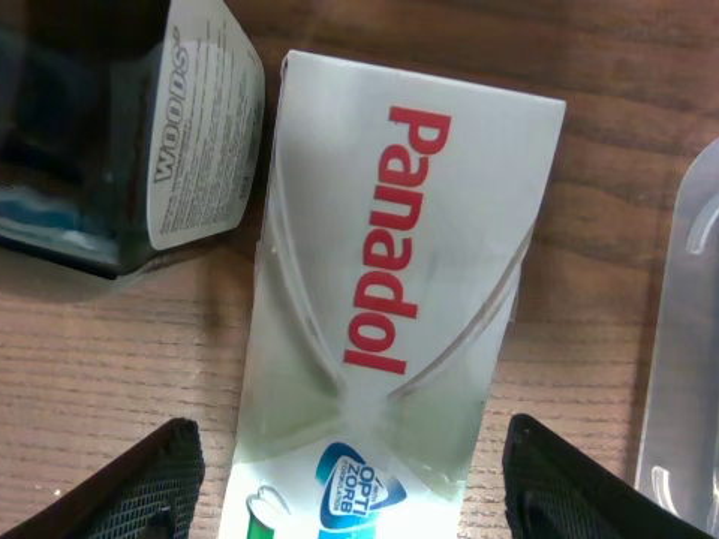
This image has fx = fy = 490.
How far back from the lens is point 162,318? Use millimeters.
117 millimeters.
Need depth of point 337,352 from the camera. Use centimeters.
9.0 centimeters.
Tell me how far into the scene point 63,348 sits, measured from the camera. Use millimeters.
117 millimeters.
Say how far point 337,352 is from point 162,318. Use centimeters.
5.2 centimeters.
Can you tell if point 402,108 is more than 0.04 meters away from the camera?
Yep.
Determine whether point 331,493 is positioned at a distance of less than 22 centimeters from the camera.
Yep.
